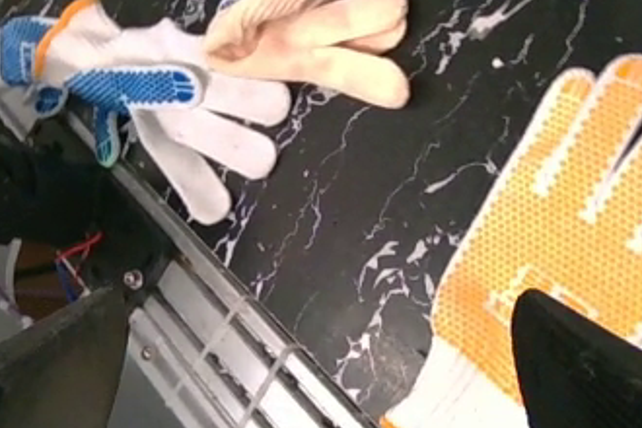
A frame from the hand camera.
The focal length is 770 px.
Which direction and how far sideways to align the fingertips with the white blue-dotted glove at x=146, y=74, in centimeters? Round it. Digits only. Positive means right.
-13
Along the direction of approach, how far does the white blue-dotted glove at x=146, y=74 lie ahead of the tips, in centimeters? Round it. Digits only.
33
